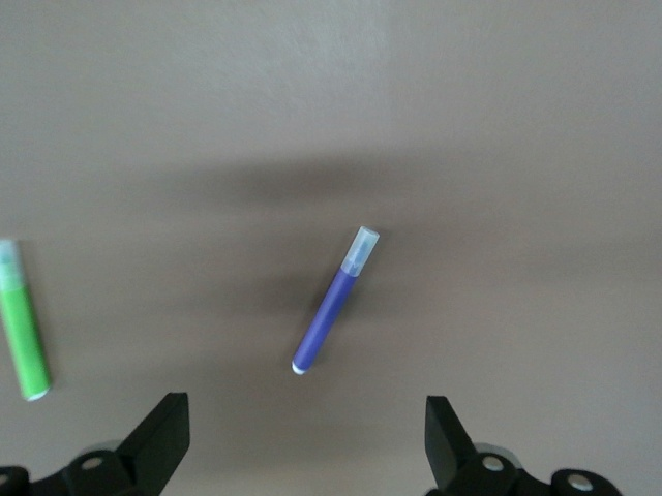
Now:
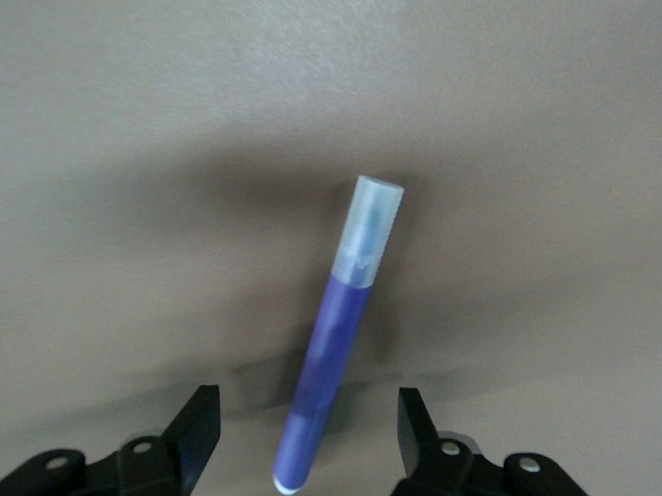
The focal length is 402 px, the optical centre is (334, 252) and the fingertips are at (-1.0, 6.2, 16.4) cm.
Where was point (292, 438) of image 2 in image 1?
[309, 340]
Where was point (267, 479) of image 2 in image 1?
[284, 365]
